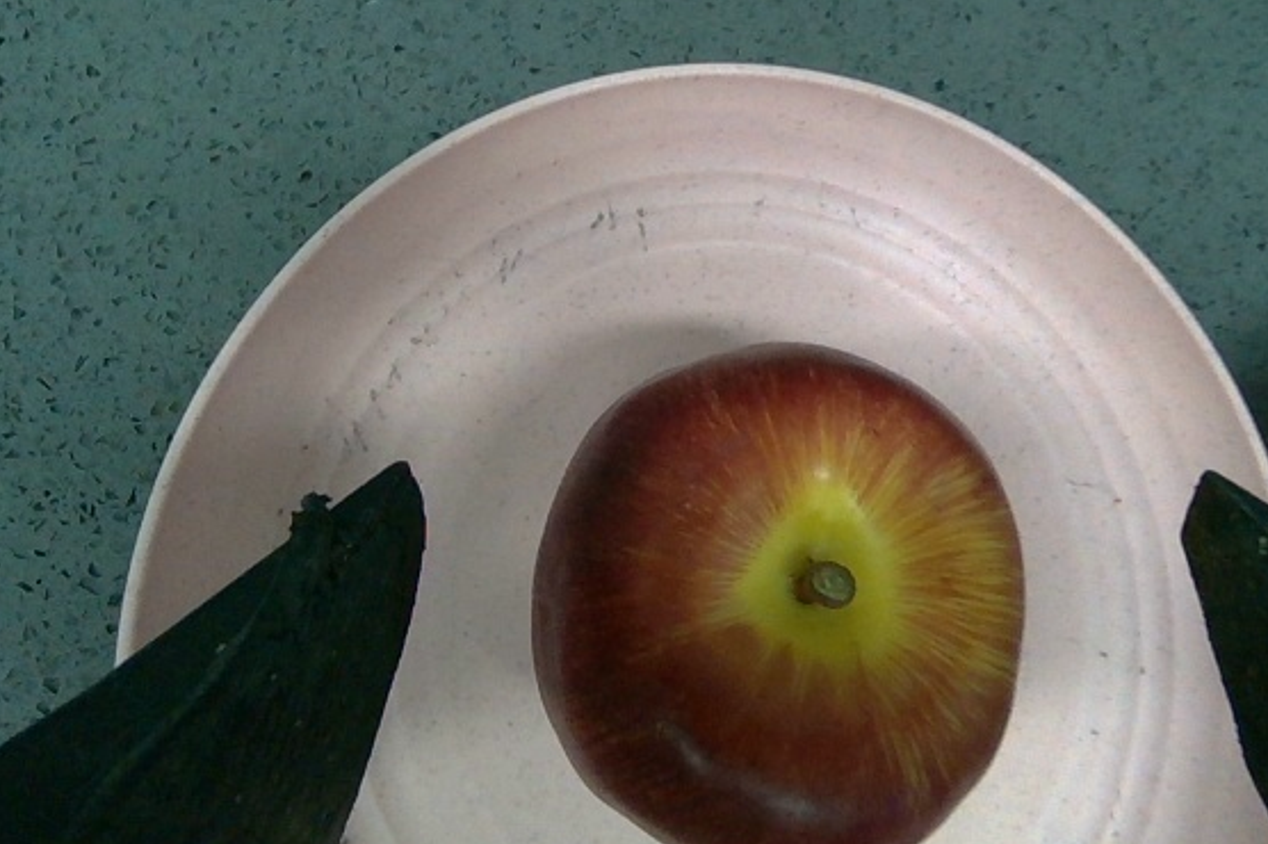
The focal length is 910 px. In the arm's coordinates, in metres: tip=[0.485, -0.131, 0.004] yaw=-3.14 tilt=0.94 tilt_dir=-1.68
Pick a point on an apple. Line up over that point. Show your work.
Apple: at (781, 607)
Where the gripper would land: (757, 538)
Error right in the picture ≈ 0.003 m
Error up in the picture ≈ -0.009 m
Picture right, in the arm's axes = (cos(yaw), sin(yaw)) = (cos(-3.14), sin(-3.14)) = (-1.000, -0.002)
Picture up, in the arm's axes = (-sin(yaw), cos(yaw)) = (0.002, -1.000)
Move = error right × picture right + error up × picture up = 0.003 × (-1.000, -0.002) + (-0.009) × (0.002, -1.000) = (-0.003, 0.009) m
Target = tip + move = (0.485, -0.131) + (-0.003, 0.009) = (0.482, -0.122) m
Distance to move = √((-0.003)² + 0.009²) = 0.009 m
Already lined up (within 0.02 m)? 0.009 < 0.02, so yes
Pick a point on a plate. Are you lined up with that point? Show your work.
Plate: at (733, 208)
Where the gripper would land: (757, 538)
Error right in the picture ≈ 0.006 m, ignoring height (the point only appears left of the landing spot because of the viewpoint)
Error up in the picture ≈ 0.084 m
Picture right, in the arm's axes = (cos(yaw), sin(yaw)) = (cos(-3.14), sin(-3.14)) = (-1.000, -0.002)
Picture up, in the arm's axes = (-sin(yaw), cos(yaw)) = (0.002, -1.000)
Move = error right × picture right + error up × picture up = 0.006 × (-1.000, -0.002) + 0.084 × (0.002, -1.000) = (-0.006, -0.084) m
Target = tip + move = (0.485, -0.131) + (-0.006, -0.084) = (0.479, -0.215) m
Distance to move = √((-0.006)² + (-0.084)²) = 0.084 m
Lined up (within 0.02 m)? 0.084 ≥ 0.02, so no
